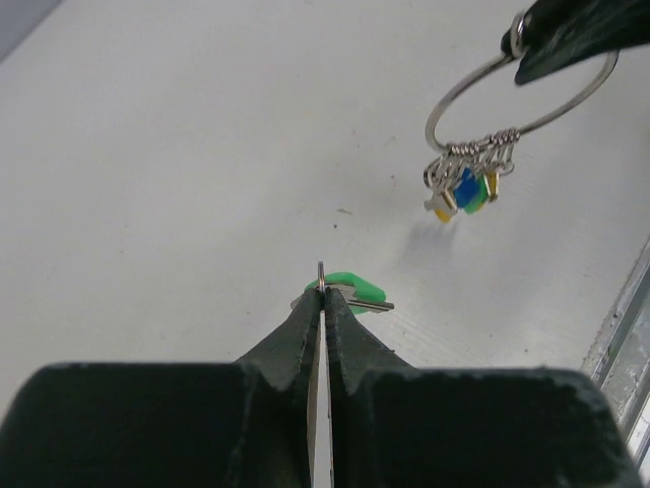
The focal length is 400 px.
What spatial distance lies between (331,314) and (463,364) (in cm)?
24.6

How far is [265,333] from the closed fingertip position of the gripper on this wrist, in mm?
211

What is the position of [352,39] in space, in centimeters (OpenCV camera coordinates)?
(3.0, -22.7, 43.1)

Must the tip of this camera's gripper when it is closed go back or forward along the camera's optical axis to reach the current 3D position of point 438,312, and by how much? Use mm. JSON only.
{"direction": "forward", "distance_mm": 185}

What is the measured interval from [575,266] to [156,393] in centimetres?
37.5

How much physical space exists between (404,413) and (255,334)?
1.077 ft

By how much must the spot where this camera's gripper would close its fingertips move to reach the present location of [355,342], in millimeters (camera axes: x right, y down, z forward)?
(7, 4, -57)

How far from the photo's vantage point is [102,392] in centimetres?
3.3

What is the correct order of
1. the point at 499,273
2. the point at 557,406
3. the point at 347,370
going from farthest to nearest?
the point at 499,273, the point at 347,370, the point at 557,406

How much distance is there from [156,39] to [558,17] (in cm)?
46.6

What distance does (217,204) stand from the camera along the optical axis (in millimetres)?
389

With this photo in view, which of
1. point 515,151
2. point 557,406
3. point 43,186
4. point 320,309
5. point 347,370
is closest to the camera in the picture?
point 557,406

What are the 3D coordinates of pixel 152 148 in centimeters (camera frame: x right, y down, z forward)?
(-18.2, -10.5, 41.8)

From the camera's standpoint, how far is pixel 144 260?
1.249ft

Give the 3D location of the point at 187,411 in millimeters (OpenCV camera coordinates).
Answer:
(-11, 13, 32)

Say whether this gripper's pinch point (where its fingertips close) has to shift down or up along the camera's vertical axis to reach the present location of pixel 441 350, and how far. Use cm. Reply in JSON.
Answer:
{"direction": "down", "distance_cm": 6.6}

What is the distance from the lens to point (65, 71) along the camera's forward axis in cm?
46.6

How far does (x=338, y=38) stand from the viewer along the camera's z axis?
0.434 m

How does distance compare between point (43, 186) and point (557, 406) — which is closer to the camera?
point (557, 406)

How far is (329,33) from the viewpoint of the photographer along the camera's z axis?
43.7 centimetres

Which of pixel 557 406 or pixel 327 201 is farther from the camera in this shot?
pixel 327 201

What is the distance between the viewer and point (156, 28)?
470 mm

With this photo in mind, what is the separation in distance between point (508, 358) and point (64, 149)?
0.488 m

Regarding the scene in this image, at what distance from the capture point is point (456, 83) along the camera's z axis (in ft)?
1.303

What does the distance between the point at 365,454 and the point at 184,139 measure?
431 millimetres

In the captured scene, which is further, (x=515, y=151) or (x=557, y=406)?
(x=515, y=151)

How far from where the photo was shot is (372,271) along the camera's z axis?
35.2 cm
